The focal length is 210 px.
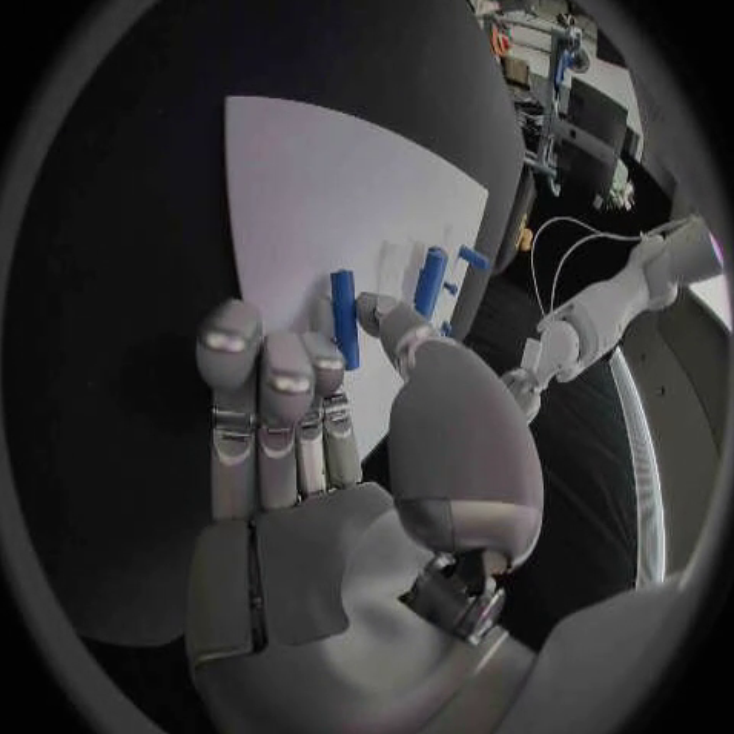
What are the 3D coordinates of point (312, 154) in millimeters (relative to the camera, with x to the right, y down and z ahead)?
(-27, -85, 80)

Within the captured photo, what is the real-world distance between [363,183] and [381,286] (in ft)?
0.249

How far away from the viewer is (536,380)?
12.29 inches

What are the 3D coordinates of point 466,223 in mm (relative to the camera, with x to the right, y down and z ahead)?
(145, -168, 255)

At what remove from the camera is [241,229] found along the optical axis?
7.5 cm

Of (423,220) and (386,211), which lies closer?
(386,211)

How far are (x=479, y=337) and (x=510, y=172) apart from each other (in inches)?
46.81

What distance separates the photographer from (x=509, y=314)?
169.5 centimetres

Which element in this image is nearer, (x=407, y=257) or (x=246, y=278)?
(x=246, y=278)

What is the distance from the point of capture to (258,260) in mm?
89

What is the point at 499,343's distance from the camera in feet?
4.604

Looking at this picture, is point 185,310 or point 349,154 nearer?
point 185,310

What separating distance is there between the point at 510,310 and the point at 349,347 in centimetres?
219.3

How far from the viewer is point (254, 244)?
0.273 ft

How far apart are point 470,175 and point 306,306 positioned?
0.264 m

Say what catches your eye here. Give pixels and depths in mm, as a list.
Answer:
- blue peg (344, 317): 135 mm

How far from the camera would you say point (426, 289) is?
0.186m

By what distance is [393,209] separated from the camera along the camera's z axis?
0.141 metres
